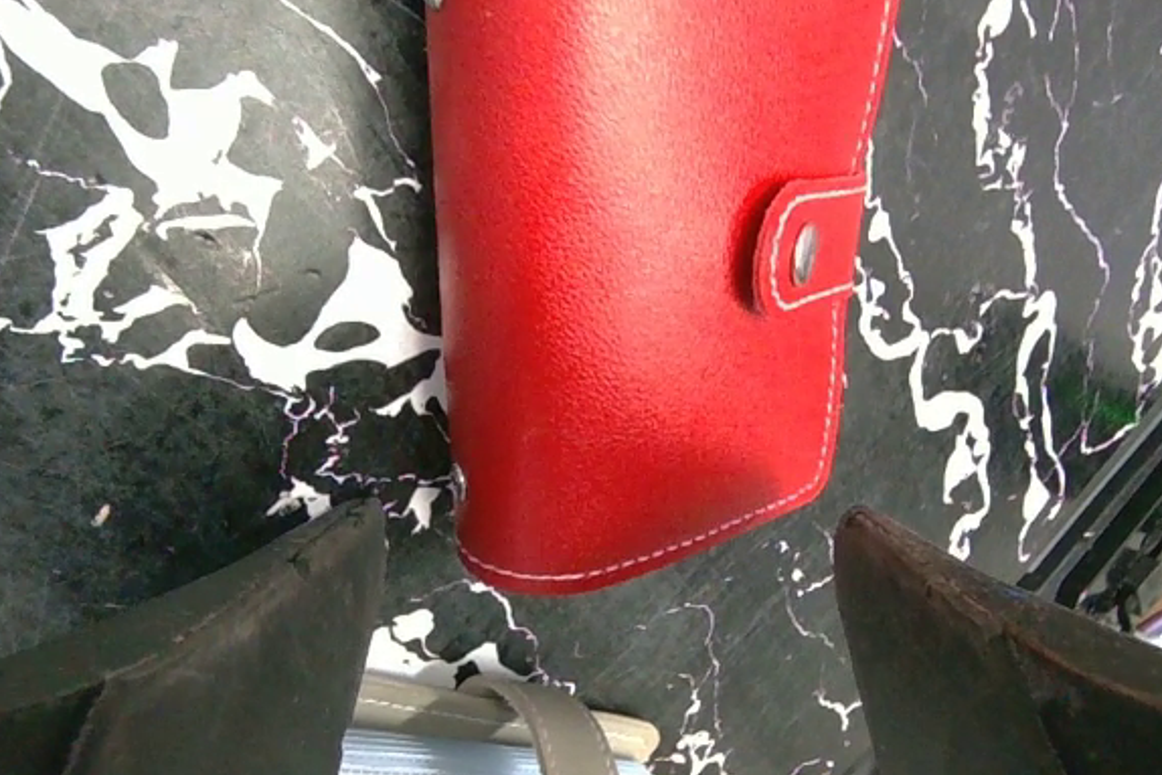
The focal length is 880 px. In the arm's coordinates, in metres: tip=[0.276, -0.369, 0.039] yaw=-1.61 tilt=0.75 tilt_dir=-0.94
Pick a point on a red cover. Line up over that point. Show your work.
Red cover: pixel (660, 55)
Spot straight below the gripper: (603, 521)
Gap right in the image ~ 0.002 m
Gap up in the image ~ 0.074 m
Image right, in the arm's axes = (cos(yaw), sin(yaw)) = (cos(-1.61), sin(-1.61)) = (-0.039, -0.999)
Image up, in the arm's axes = (-sin(yaw), cos(yaw)) = (0.999, -0.039)
Move = gap right * image right + gap up * image up = 0.002 * (-0.039, -0.999) + 0.074 * (0.999, -0.039) = (0.074, -0.005) m
New position = tip + move = (0.276, -0.369) + (0.074, -0.005) = (0.350, -0.374) m
Length of the move = sqrt(0.074**2 + (-0.005)**2) = 0.074 m
Lined up before the move (within 0.02 m)? 0.074 >= 0.02, so no
